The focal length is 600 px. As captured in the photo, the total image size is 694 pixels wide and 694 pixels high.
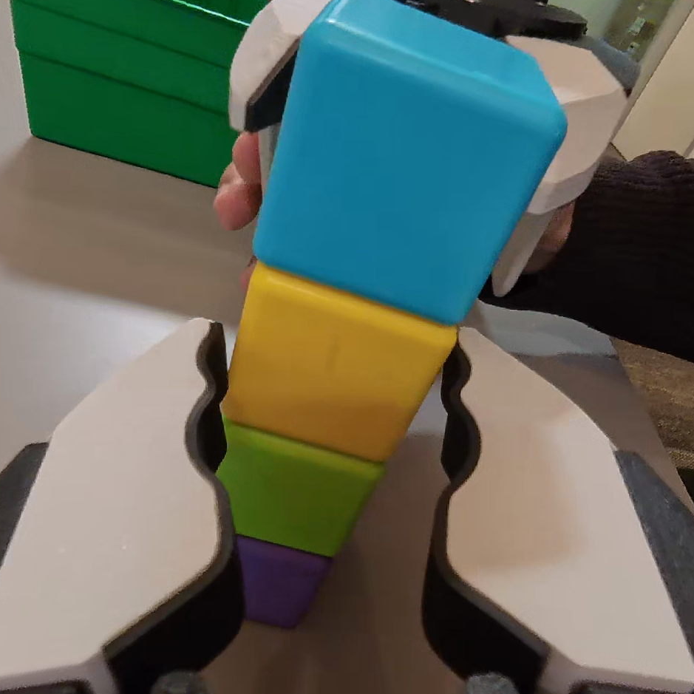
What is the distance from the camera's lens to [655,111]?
350.6cm

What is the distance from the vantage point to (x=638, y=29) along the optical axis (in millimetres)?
5014

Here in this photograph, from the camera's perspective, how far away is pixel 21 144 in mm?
361

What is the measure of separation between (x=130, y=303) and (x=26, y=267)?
0.051 meters

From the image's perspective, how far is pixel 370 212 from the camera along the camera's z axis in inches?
3.95

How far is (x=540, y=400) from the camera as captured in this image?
0.333 ft

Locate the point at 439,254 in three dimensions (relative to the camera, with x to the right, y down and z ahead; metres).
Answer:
(0.016, -0.015, 0.103)

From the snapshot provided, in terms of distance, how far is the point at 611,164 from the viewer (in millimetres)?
307

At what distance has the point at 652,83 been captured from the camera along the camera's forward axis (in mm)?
3607

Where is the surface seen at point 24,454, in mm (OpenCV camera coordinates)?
(-49, 17, 89)

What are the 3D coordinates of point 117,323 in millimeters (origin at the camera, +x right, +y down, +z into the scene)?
(-105, -10, 271)

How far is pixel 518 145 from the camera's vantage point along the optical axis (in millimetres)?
92

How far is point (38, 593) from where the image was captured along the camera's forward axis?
0.223 feet
